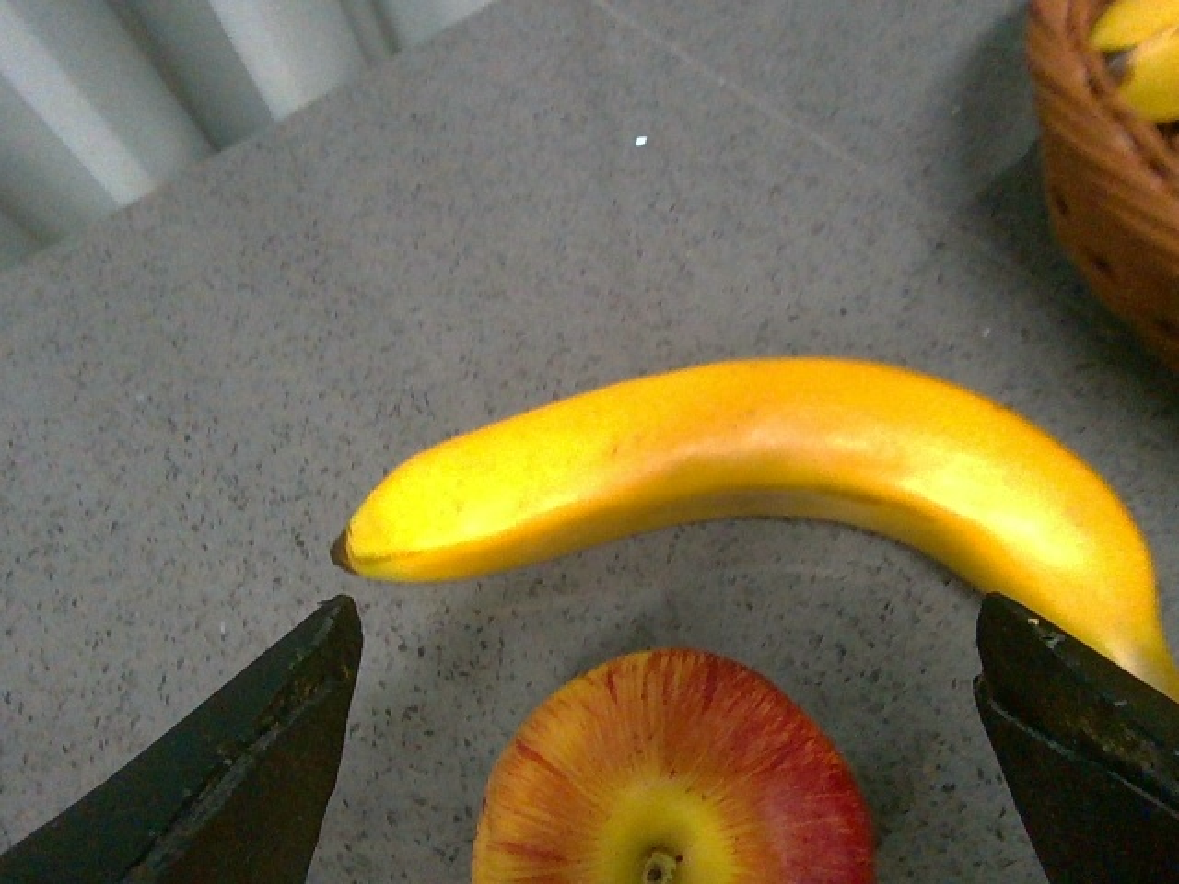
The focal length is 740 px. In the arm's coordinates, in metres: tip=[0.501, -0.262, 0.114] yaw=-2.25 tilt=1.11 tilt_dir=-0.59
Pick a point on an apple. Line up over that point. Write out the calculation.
Apple: at (673, 776)
Where the gripper would land: (661, 656)
Offset right in the image ~ 0.002 m
Offset up in the image ~ -0.018 m
Image right, in the arm's axes = (cos(yaw), sin(yaw)) = (cos(-2.25), sin(-2.25)) = (-0.628, -0.778)
Image up, in the arm's axes = (-sin(yaw), cos(yaw)) = (0.778, -0.628)
Move = offset right * image right + offset up * image up = 0.002 * (-0.628, -0.778) + (-0.018) * (0.778, -0.628) = (-0.015, 0.010) m
Goal = tip + move = (0.501, -0.262) + (-0.015, 0.010) = (0.486, -0.252) m
Length of the move = sqrt((-0.015)**2 + 0.010**2) = 0.018 m
Lined up before the move (within 0.02 m)? 0.018 < 0.02, so yes
